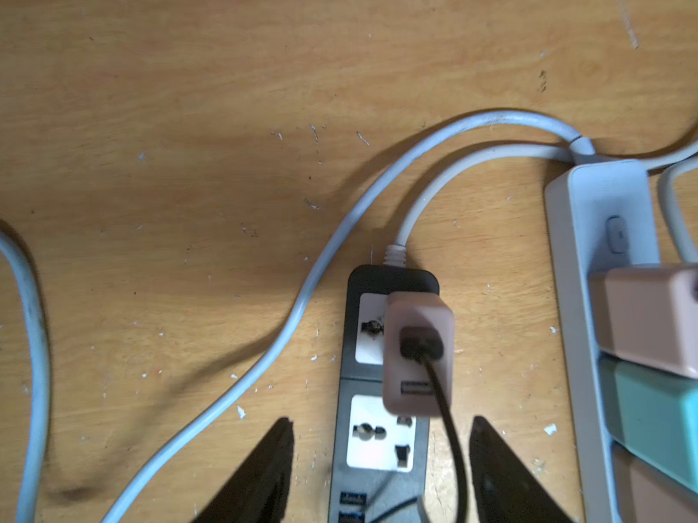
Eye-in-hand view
| L/R of the pink charger @ [417, 403] w.r.t. gripper | Right. |
| the black power strip @ [380, 479] offset from the gripper tips along pointing direction | 2.5 cm. |
| left/right shift for the black power strip @ [380, 479] | 0.3 cm to the right. |
| Vertical direction from the gripper axis to the black power strip @ [380, 479] in wrist view | Down. |
